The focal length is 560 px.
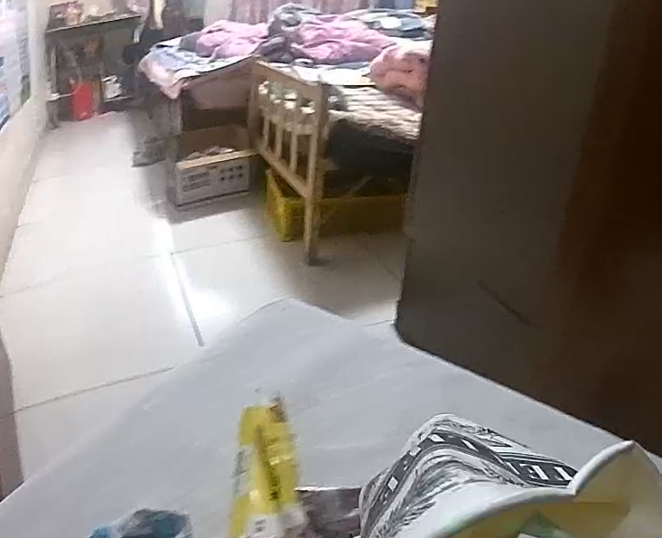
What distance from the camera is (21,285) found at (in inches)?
62.79

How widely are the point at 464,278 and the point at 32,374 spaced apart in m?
1.011

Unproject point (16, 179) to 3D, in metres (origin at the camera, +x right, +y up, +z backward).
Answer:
(-1.393, 0.482, -2.189)

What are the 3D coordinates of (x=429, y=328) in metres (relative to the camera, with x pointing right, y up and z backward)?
(0.219, -0.132, -1.224)

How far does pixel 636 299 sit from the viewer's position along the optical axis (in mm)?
528

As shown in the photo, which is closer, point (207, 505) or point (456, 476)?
point (456, 476)

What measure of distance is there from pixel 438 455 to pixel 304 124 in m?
1.566

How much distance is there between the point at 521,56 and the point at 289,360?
635 millimetres

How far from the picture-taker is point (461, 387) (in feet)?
1.587

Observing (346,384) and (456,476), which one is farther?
(346,384)

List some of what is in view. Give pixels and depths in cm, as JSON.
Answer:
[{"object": "squashed paper cup", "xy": [485, 514], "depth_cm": 8.4}, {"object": "worktop", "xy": [323, 370], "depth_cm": 49.7}]

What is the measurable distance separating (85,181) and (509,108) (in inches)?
84.88

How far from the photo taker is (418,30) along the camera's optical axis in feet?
10.906

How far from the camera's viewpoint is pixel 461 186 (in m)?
1.034

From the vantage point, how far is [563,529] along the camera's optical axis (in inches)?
3.36

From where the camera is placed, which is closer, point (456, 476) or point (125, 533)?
point (456, 476)

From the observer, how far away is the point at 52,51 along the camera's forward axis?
11.592 feet

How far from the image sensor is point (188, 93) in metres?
2.084
